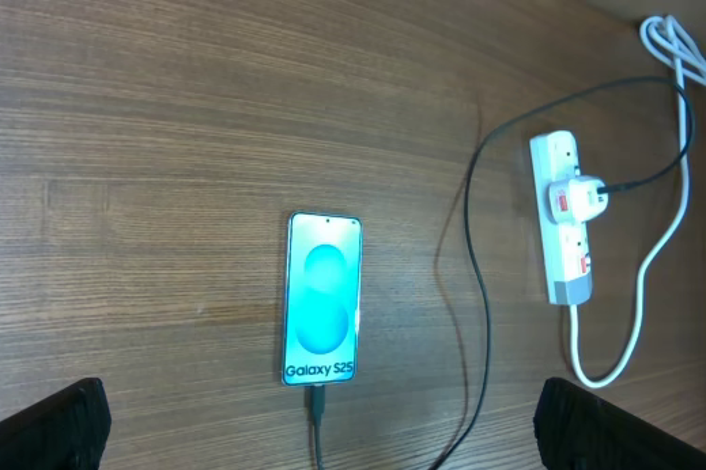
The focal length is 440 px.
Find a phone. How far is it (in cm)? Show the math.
Location: (323, 250)
Opposite edges: (319, 383), (325, 215)
Apparent span = sqrt((325 - 319)^2 + (383 - 215)^2) = 168 px
Physical span ≈ 14.5 cm
Depth = focal length * physical span / apparent span = 440 * 14.5 / 168 = 38.0 cm
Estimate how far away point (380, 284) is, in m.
0.421
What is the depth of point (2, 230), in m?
0.283
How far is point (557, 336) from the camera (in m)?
0.543
